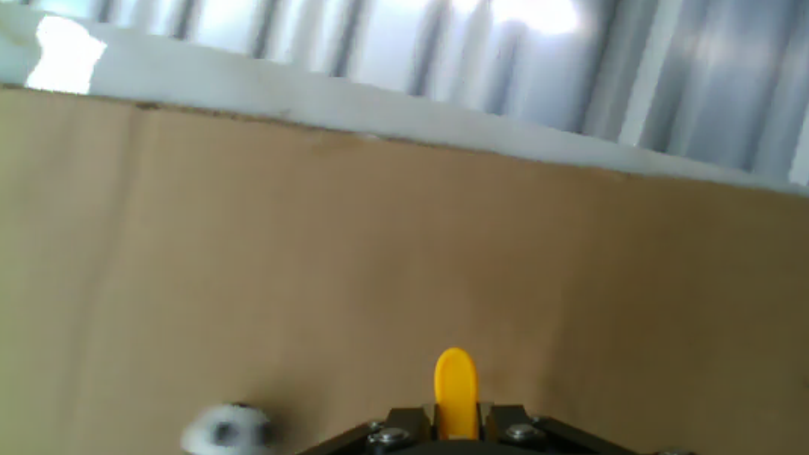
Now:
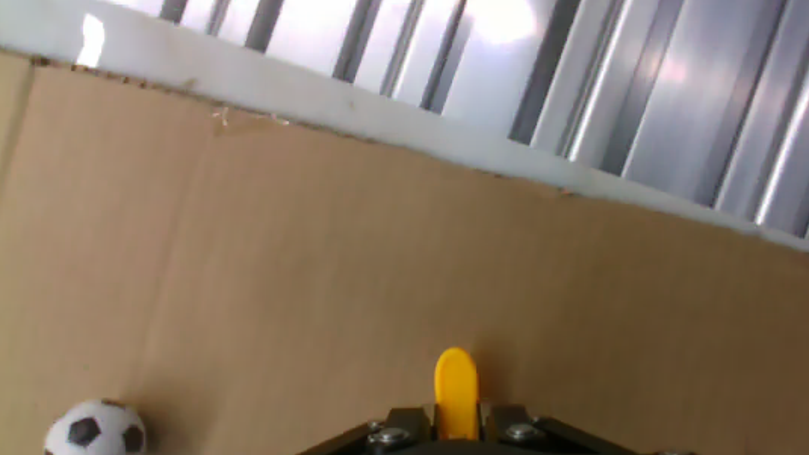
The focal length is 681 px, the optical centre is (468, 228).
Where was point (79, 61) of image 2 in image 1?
[187, 103]
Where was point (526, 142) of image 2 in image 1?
[584, 131]
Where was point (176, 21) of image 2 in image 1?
[262, 57]
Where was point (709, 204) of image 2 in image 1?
[750, 168]
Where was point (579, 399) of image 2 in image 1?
[657, 348]
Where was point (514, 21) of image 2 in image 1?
[564, 25]
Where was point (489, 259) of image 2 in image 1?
[565, 236]
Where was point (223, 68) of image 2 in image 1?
[311, 95]
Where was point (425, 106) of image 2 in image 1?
[495, 110]
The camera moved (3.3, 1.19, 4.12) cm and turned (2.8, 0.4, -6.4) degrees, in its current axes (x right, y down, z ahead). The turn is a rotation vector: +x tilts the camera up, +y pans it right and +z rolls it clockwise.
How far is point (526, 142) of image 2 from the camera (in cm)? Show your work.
Match in image 1: (584, 131)
Lens distortion: small
With the camera's turn undone = (584, 131) rotated by (-2.8, -0.4, 6.4) degrees = (587, 178)
Shift in x = 587 − 526 = 61 px
Pixels from centre = 587 − 468 = 119 px
Depth = (focal length × move right − pixels from centre × move ahead) / shift = (681 × 3.3 − 119 × 4.12) / 61 = (2247.3 − 490.28) / 61 = 1757.02 / 61 = 28.8 cm
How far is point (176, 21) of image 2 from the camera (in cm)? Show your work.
Match in image 1: (262, 57)
Lens distortion: small
With the camera's turn undone = (262, 57) rotated by (-2.8, -0.4, 6.4) degrees = (278, 70)
Shift in x = 278 − 176 = 102 px
Pixels from centre = 278 − 468 = -190 px
Depth = (focal length × move right − pixels from centre × move ahead) / shift = (681 × 3.3 − (-190) × 4.12) / 102 = (2247.3 − (-782.8)) / 102 = 3030.1 / 102 = 29.7 cm
